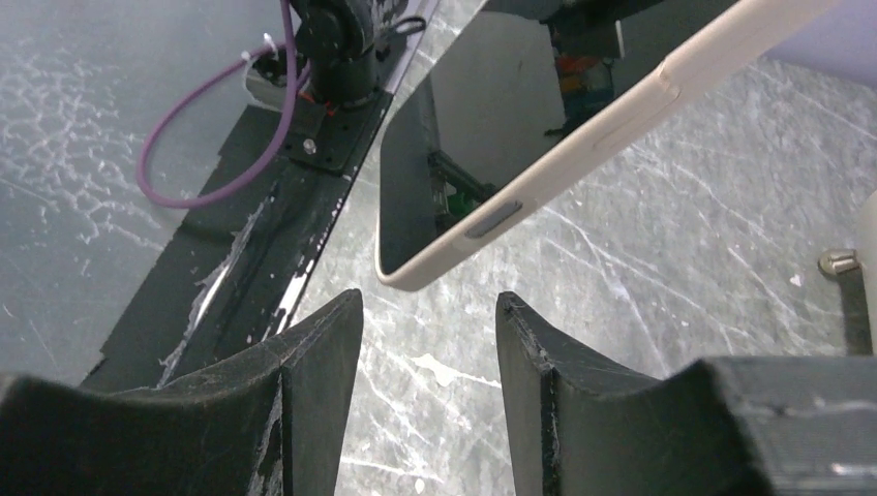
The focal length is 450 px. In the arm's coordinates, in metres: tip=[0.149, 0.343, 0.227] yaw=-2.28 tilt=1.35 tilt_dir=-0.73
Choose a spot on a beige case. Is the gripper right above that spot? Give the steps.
Beige case: pixel (720, 57)
Spot straight below the gripper: (429, 302)
Error right in the picture: about 0.041 m
Error up in the picture: about 0.010 m
Picture right, in the arm's axes = (cos(yaw), sin(yaw)) = (cos(-2.28), sin(-2.28)) = (-0.651, -0.759)
Picture up, in the arm's axes = (-sin(yaw), cos(yaw)) = (0.759, -0.651)
Move = error right * picture right + error up * picture up = 0.041 * (-0.651, -0.759) + 0.010 * (0.759, -0.651) = (-0.019, -0.038) m
Goal = tip + move = (0.149, 0.343) + (-0.019, -0.038) = (0.130, 0.305) m
Length of the move = sqrt((-0.019)^2 + (-0.038)^2) = 0.042 m
Lined up (within 0.02 m)? 0.042 >= 0.02, so no
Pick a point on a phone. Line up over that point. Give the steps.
Phone: pixel (552, 85)
Spot straight below the gripper: (429, 302)
Error right in the picture: about 0.021 m
Error up in the picture: about 0.025 m
Picture right, in the arm's axes = (cos(yaw), sin(yaw)) = (cos(-2.28), sin(-2.28)) = (-0.651, -0.759)
Picture up, in the arm's axes = (-sin(yaw), cos(yaw)) = (0.759, -0.651)
Move = error right * picture right + error up * picture up = 0.021 * (-0.651, -0.759) + 0.025 * (0.759, -0.651) = (0.005, -0.032) m
Goal = tip + move = (0.149, 0.343) + (0.005, -0.032) = (0.154, 0.311) m
Length of the move = sqrt(0.005^2 + (-0.032)^2) = 0.032 m
Lined up before moving (within 0.02 m)? 0.032 >= 0.02, so no
